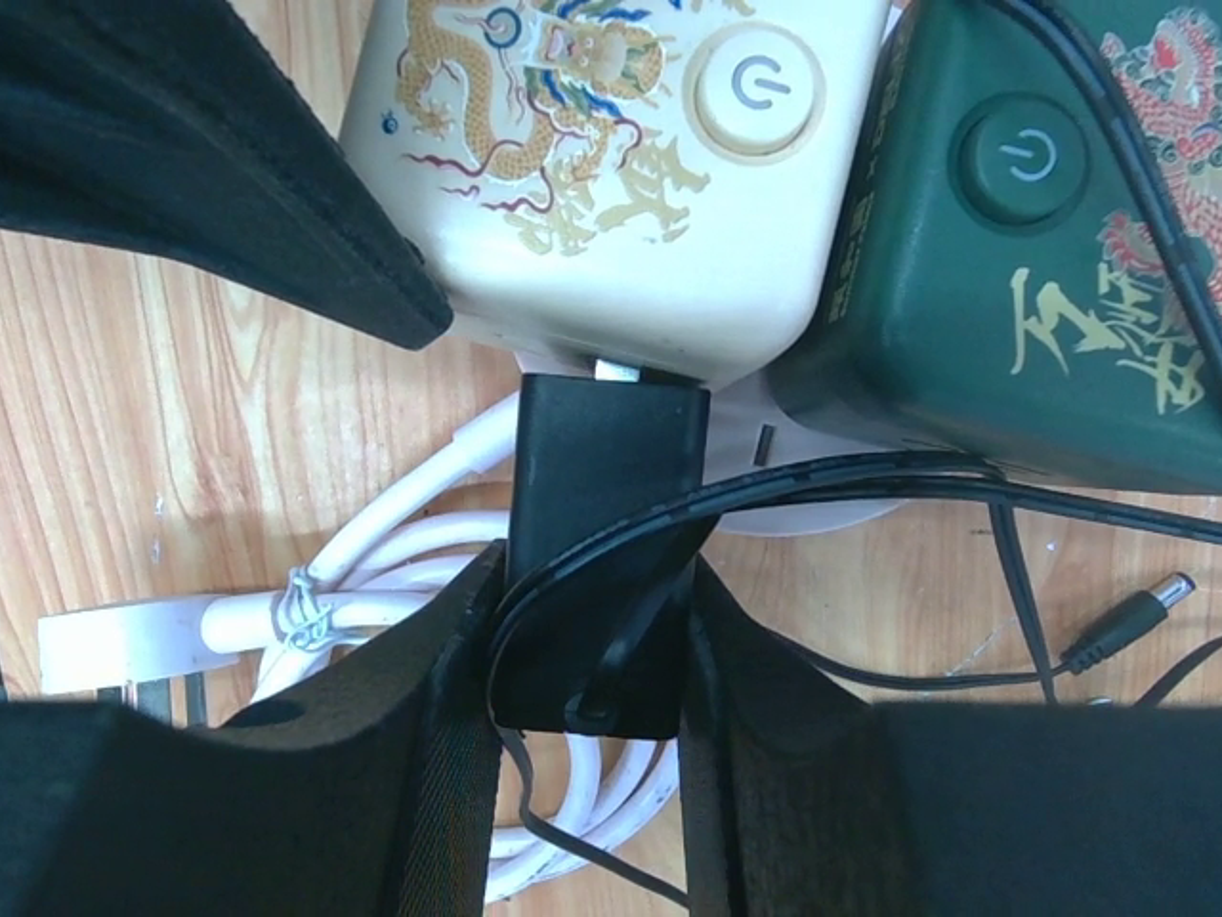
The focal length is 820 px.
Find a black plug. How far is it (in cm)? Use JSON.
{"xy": [1137, 612], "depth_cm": 19.7}
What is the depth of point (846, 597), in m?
0.20
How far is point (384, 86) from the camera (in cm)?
8.7
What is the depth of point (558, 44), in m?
0.09
